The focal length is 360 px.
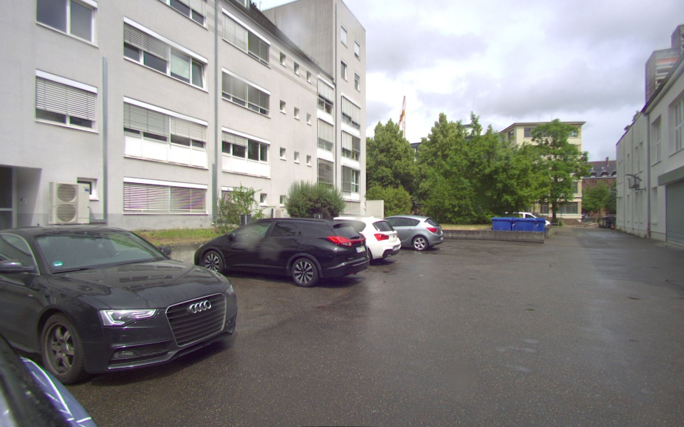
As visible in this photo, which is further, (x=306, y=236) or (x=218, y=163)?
(x=218, y=163)

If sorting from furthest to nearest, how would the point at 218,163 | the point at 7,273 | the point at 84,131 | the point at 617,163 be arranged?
the point at 617,163 → the point at 218,163 → the point at 84,131 → the point at 7,273

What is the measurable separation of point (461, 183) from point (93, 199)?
24.1m

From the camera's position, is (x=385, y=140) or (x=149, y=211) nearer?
(x=149, y=211)

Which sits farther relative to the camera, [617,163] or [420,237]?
[617,163]

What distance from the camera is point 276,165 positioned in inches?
900

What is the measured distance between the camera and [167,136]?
15.7 m

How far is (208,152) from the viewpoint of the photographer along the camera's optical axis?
17.8 meters

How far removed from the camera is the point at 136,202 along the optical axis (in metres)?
14.4

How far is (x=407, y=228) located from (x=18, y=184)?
14288mm

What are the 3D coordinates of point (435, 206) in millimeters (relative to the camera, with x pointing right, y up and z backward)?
(7892, 420, -28364)

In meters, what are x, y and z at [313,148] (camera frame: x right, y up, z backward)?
(-1.78, 4.78, -27.17)

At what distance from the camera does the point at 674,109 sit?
63.9 feet

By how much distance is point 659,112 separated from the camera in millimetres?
21778

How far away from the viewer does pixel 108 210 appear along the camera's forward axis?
13309 mm

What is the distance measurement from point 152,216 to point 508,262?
1390 centimetres

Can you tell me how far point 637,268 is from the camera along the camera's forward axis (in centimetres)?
988

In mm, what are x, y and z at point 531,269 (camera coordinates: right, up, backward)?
(5369, -1532, -9795)

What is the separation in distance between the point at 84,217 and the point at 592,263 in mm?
16425

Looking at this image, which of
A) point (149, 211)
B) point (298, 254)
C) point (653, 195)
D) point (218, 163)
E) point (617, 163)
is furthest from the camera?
point (617, 163)

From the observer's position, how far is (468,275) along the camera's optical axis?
28.8ft

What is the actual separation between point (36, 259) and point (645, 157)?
32.8m

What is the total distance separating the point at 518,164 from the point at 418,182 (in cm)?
1982
